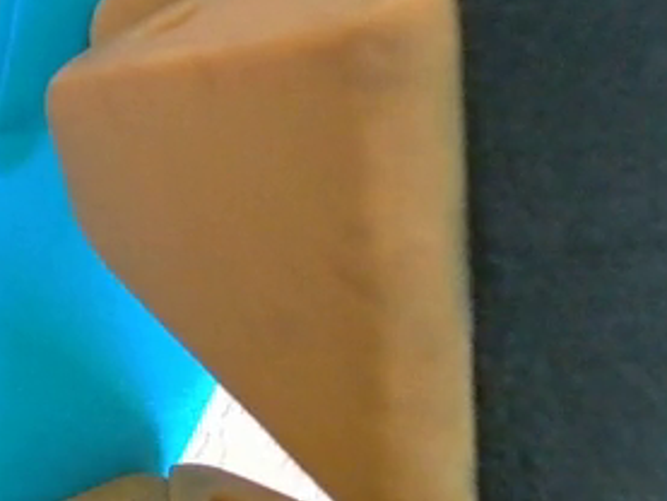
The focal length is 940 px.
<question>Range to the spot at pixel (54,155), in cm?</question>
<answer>7.8 centimetres</answer>
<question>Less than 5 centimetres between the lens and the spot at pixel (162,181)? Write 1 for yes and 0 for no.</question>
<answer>0</answer>
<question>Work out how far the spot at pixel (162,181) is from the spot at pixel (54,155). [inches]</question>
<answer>0.9 inches</answer>
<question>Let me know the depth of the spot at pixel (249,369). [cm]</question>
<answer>6.1 centimetres</answer>
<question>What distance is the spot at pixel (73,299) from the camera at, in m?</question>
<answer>0.083 metres</answer>
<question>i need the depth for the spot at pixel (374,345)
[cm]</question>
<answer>5.0 centimetres</answer>
